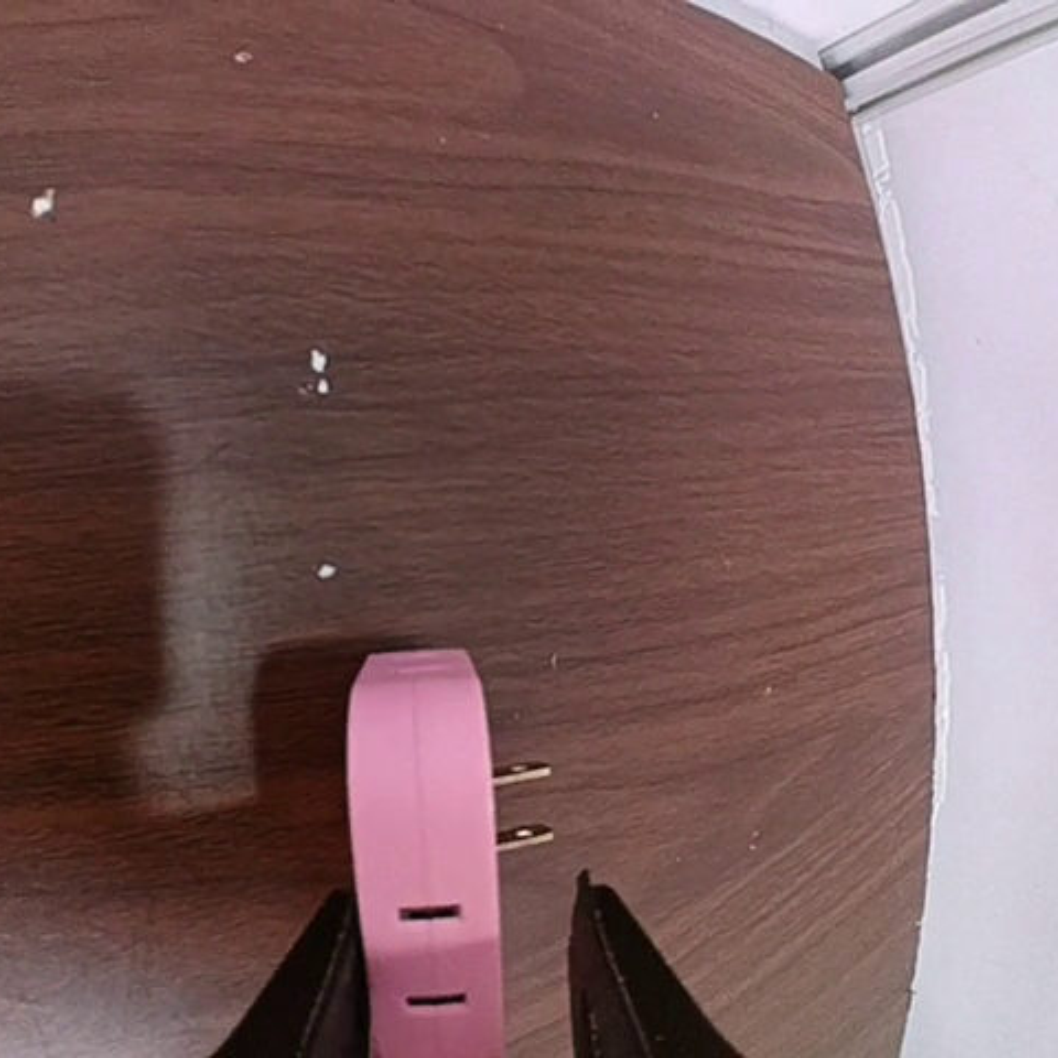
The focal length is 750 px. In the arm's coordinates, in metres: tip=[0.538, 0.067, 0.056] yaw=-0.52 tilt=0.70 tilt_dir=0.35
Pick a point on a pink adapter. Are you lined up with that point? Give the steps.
Pink adapter: at (424, 847)
Going straight down, the gripper lands at: (470, 924)
Error right in the image ≈ -0.010 m
Error up in the image ≈ 0.015 m
Image right, in the arm's axes = (cos(yaw), sin(yaw)) = (cos(-0.52), sin(-0.52)) = (0.868, -0.497)
Image up, in the arm's axes = (-sin(yaw), cos(yaw)) = (0.497, 0.868)
Move = error right × image right + error up × image up = -0.010 × (0.868, -0.497) + 0.015 × (0.497, 0.868) = (-0.001, 0.018) m
New position = tip + move = (0.538, 0.067) + (-0.001, 0.018) = (0.537, 0.085) m
Distance to move = √((-0.001)² + 0.018²) = 0.018 m
Lined up (within 0.02 m)? 0.018 < 0.02, so yes
